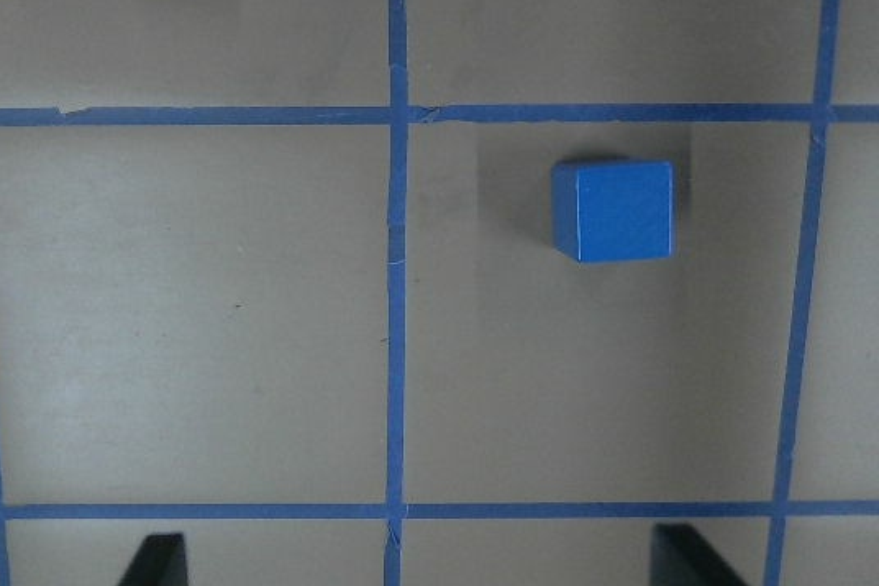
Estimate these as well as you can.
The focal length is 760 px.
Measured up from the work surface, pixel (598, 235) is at 1.9 inches.
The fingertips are 11.4 inches off the work surface.
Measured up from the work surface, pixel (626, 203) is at 1.9 inches.
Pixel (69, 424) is 0.0 inches above the work surface.
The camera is 17.1 inches above the work surface.
